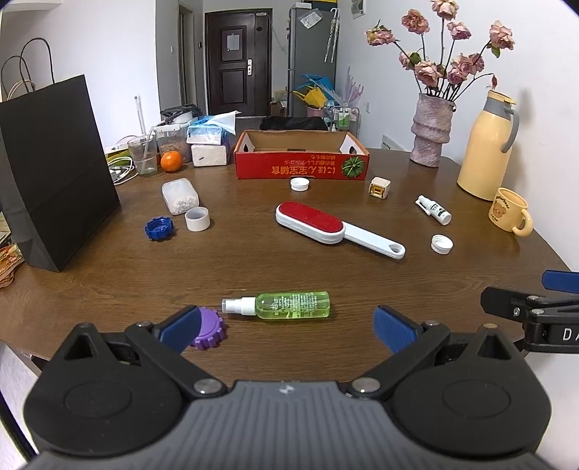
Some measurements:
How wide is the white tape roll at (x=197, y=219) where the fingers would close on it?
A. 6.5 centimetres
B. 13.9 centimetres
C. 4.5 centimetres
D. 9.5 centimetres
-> C
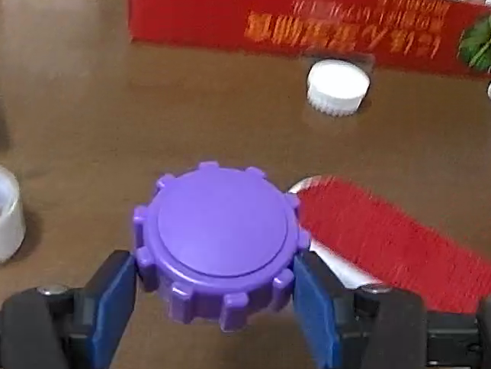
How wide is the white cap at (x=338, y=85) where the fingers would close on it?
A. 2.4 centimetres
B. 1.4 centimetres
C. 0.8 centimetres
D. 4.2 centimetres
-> D
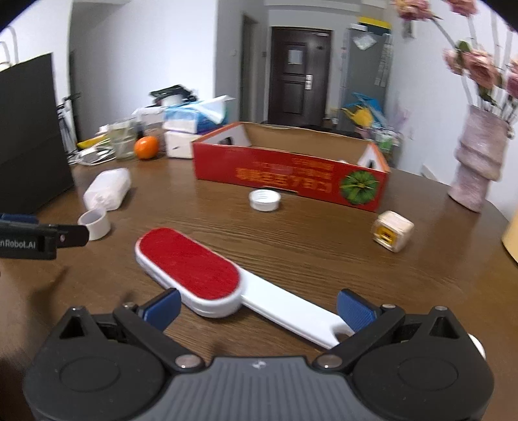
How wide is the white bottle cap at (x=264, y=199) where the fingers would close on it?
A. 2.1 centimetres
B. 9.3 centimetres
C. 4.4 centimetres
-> C
